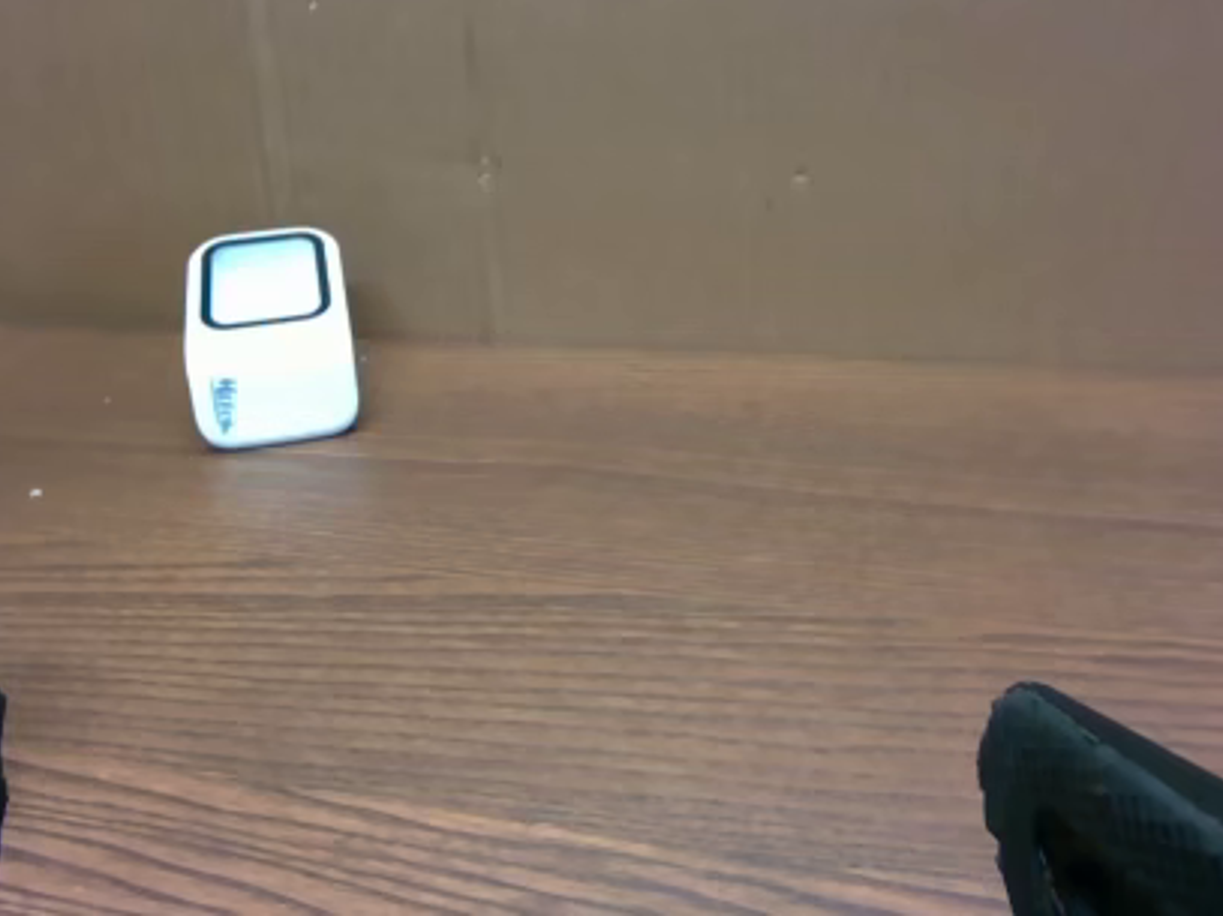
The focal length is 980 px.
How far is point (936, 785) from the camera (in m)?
0.311
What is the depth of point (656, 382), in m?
0.590
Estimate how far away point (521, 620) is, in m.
0.396
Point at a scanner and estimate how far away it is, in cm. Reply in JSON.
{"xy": [274, 337], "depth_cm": 52.8}
